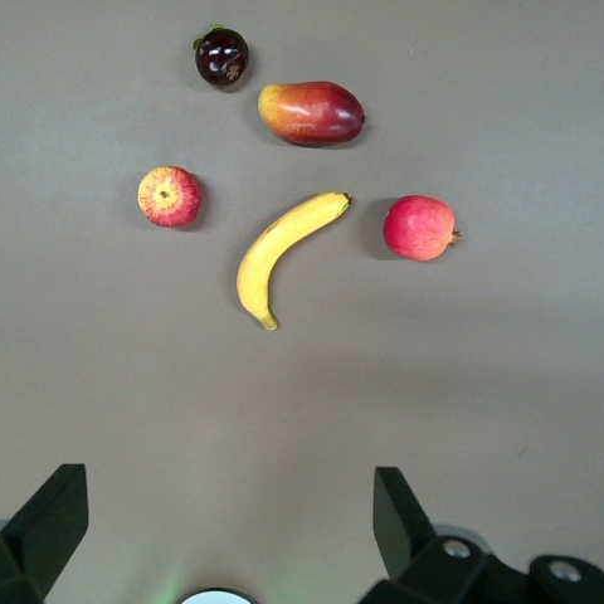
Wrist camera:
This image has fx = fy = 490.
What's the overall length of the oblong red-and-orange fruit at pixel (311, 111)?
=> 11.8 centimetres.
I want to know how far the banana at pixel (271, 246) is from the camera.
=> 58.4 centimetres.
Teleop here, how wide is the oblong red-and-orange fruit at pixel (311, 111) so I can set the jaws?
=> 6.7 centimetres.
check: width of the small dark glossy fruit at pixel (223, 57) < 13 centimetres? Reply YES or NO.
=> YES.
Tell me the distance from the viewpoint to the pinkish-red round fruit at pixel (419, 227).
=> 54.0 centimetres.
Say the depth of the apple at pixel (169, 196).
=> 55.5 centimetres.
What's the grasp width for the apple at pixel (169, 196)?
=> 7.2 centimetres.
